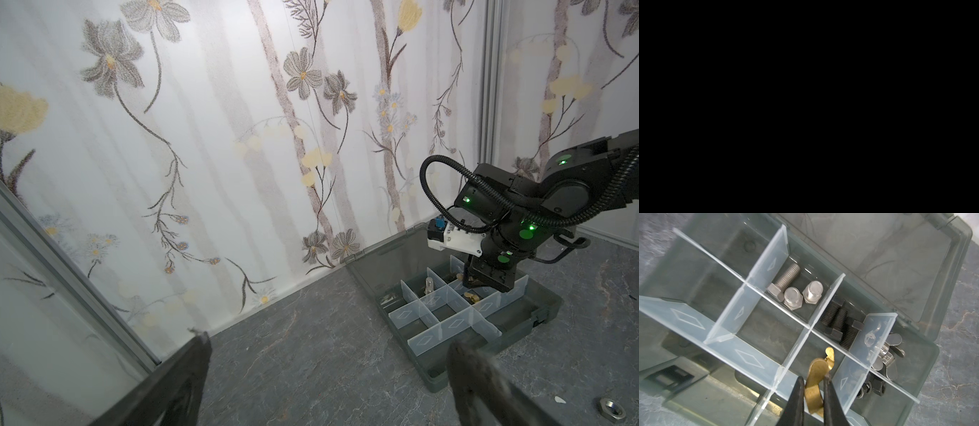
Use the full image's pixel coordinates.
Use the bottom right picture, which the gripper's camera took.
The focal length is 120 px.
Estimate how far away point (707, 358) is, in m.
0.15
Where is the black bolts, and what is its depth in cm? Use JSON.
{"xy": [839, 323], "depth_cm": 15.9}
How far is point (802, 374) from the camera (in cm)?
16.8
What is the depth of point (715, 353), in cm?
10.5
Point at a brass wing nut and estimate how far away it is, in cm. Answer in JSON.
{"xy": [818, 366], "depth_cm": 9.2}
